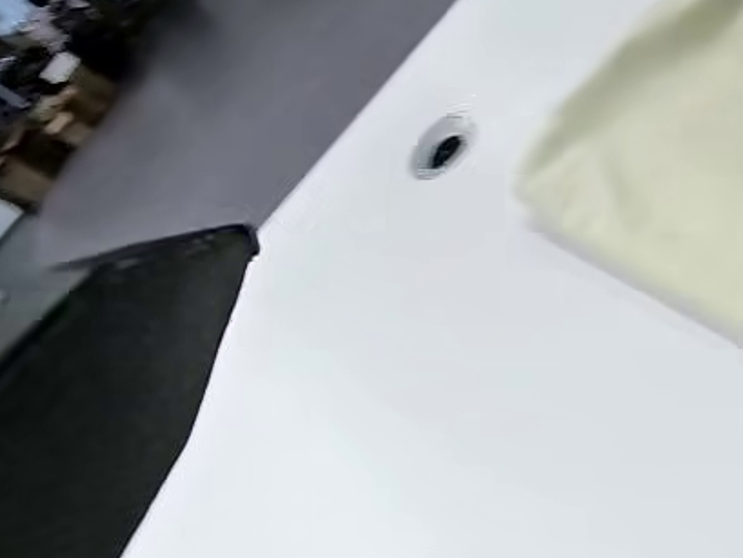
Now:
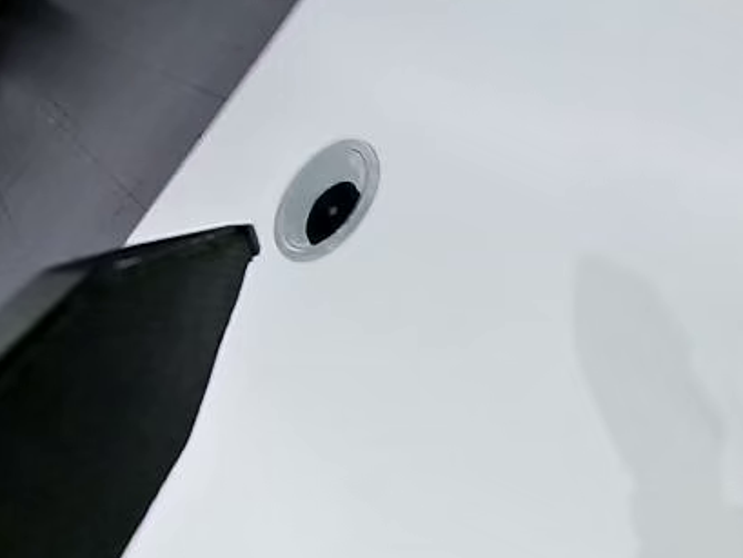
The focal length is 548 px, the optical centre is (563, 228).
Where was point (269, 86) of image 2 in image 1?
[418, 88]
